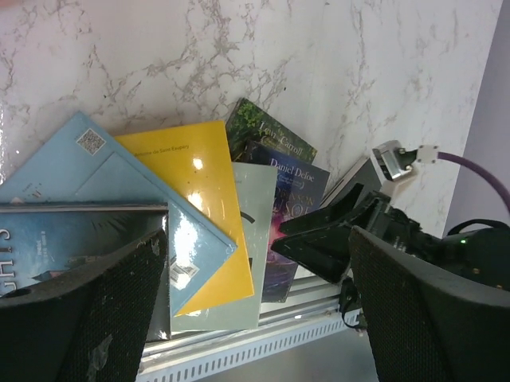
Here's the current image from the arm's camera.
To get the yellow book located at x=188, y=155 to the position of the purple book located at x=301, y=182, move it in camera terms 13.8 centimetres to the right, 2.6 centimetres down and 11.1 centimetres forward.
The way the green leafy-cover book located at x=249, y=123 must go, vertically in the frame, to land at the purple book located at x=301, y=182 is down.
To line up with the green leafy-cover book located at x=249, y=123, the gripper should sidestep left.
